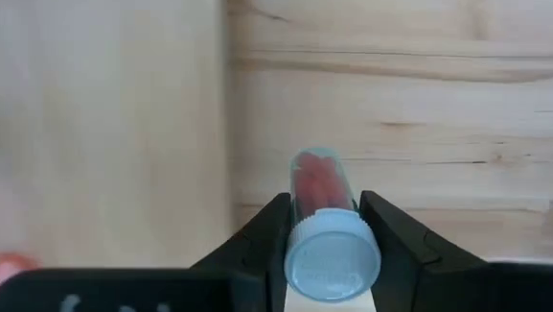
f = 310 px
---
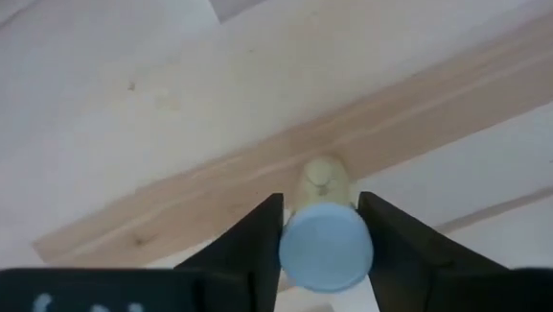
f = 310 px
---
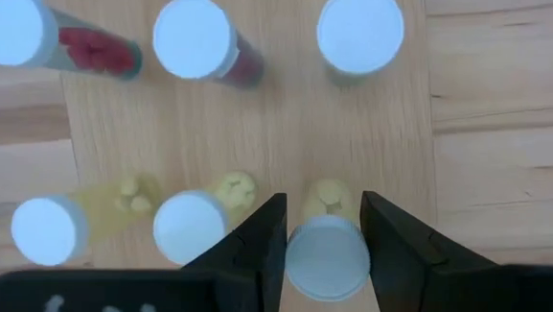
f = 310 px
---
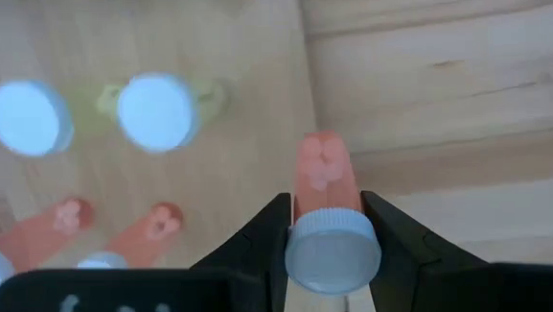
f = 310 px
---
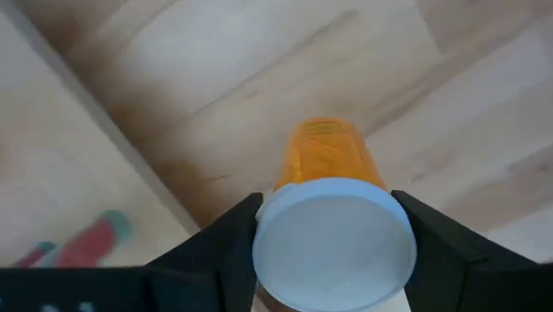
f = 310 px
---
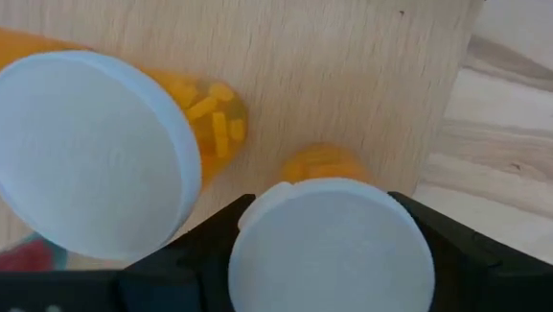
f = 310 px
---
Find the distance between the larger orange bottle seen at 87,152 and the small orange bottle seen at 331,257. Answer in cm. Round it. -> 5 centimeters
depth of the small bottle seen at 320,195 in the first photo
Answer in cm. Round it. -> 10 centimeters
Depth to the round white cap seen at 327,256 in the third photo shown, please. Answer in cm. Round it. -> 9 centimeters
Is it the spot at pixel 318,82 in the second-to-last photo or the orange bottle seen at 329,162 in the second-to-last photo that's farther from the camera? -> The spot at pixel 318,82 in the second-to-last photo
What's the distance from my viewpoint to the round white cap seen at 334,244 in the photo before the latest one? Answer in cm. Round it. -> 8 centimeters
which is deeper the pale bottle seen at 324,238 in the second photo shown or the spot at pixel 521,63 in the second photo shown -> The spot at pixel 521,63 in the second photo shown
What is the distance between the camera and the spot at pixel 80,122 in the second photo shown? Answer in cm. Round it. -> 15 centimeters
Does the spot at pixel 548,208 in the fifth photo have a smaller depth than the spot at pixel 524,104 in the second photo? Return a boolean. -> False
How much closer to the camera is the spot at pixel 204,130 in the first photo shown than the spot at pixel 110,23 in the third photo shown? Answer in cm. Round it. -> 6 centimeters
